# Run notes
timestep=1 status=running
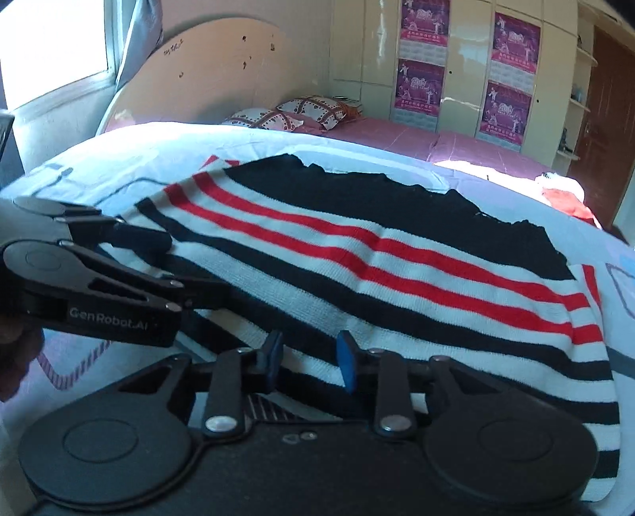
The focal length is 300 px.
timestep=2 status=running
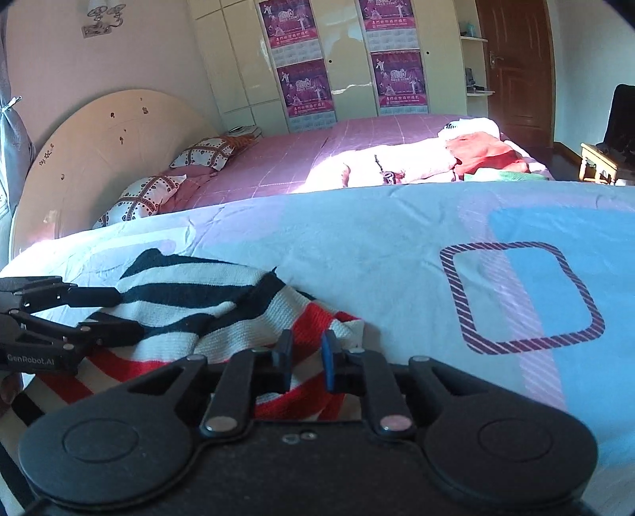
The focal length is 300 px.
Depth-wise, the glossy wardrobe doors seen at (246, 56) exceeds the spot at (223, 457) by 1879 mm.
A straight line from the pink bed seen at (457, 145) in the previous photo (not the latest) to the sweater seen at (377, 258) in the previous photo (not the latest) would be 1580 mm long.
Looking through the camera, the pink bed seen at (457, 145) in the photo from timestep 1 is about 1402 mm away.
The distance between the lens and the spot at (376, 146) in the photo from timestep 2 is 1151 mm.
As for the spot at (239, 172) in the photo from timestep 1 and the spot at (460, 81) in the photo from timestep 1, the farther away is the spot at (460, 81) in the photo from timestep 1.
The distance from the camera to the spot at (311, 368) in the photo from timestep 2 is 129 mm.
